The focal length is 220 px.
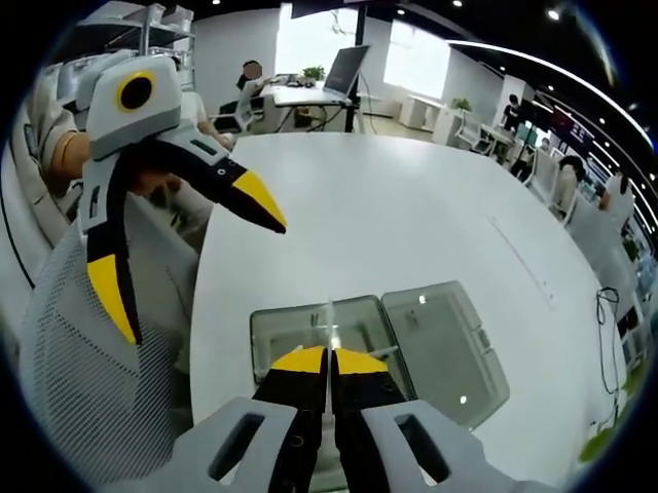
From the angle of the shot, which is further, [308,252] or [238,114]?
[238,114]

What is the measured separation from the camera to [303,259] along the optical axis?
278 millimetres

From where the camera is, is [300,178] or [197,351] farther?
[300,178]

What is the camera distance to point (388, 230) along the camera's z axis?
1.089 ft

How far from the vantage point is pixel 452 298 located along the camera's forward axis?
221mm

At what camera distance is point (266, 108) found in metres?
2.265

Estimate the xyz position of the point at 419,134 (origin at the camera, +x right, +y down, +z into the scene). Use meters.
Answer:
(1.776, -2.307, 3.564)

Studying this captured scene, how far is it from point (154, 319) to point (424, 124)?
4920mm

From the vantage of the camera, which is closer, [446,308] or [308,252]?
[446,308]

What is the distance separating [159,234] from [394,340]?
0.282m

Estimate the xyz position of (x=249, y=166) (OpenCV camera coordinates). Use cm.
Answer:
(-18.3, -19.3, 44.6)

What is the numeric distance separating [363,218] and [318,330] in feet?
0.663

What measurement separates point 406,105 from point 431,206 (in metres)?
4.523

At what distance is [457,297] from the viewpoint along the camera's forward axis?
220 millimetres

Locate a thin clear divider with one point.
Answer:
(329,327)

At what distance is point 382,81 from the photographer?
11.367 feet

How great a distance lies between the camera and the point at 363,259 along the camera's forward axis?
0.941ft

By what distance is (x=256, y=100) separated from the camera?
246.7 cm
